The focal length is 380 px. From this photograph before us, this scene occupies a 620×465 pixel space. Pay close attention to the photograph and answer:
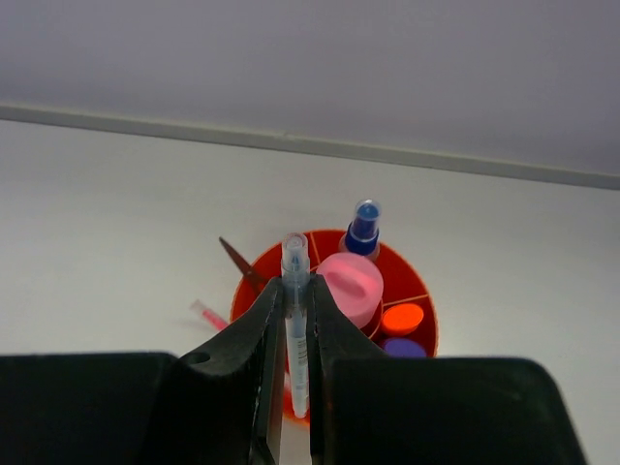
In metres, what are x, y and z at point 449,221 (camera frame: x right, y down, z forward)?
(0.156, -0.016, 0.435)

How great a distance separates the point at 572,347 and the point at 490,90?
0.934ft

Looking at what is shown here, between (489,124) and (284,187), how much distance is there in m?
0.266

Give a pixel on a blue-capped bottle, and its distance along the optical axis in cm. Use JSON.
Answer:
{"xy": [364, 225], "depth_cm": 24.8}

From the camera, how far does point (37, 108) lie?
534mm

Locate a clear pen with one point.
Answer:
(294,254)

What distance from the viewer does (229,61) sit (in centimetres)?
44.4

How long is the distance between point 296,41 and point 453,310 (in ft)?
1.074

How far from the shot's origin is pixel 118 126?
20.38 inches

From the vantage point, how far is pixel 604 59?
38.6 cm

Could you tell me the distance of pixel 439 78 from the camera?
431 millimetres

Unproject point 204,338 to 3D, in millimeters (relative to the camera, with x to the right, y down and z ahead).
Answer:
(-99, 96, 354)

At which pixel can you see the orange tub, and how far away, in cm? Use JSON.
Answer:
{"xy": [433, 325], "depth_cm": 26.9}

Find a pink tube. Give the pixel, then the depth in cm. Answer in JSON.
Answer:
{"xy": [351, 286], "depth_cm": 21.8}

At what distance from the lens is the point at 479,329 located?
0.366 m

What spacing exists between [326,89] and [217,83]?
0.136 metres

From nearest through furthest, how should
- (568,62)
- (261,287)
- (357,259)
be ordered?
(357,259) → (261,287) → (568,62)

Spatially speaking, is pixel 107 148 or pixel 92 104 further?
pixel 92 104

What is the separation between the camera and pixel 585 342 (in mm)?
361

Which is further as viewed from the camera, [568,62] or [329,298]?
[568,62]

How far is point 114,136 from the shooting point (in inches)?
19.33
